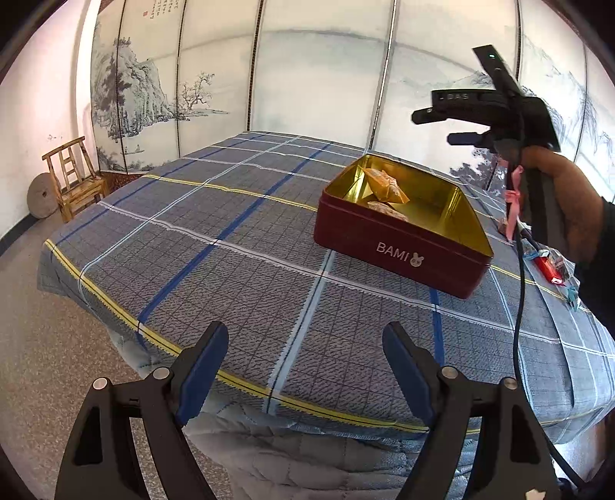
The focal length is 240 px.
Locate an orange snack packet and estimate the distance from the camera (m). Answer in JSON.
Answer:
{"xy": [386, 186], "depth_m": 0.303}

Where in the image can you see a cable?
[519,308]

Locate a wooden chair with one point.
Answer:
(74,178)

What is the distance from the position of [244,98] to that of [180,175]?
26.83 inches

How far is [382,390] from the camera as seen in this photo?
0.402 feet

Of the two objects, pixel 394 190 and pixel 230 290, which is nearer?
pixel 230 290

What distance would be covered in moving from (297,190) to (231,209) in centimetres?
10.6

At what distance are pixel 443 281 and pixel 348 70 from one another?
81.4cm

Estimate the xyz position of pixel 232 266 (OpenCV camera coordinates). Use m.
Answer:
(-0.062, 0.004, 0.192)

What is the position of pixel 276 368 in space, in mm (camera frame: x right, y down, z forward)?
(-17, 63, 129)

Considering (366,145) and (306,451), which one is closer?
(306,451)

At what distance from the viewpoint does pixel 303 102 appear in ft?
2.440

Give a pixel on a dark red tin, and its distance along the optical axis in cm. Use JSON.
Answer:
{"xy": [404, 246], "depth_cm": 19.2}

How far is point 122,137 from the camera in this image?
102.3cm

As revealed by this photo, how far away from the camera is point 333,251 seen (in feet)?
0.737

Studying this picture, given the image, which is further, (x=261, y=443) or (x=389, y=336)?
(x=261, y=443)

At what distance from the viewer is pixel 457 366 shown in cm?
13.6

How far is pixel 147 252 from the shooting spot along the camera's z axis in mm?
189

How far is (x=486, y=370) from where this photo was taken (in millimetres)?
132

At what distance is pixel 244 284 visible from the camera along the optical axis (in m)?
0.178

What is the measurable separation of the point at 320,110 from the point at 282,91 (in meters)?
0.169
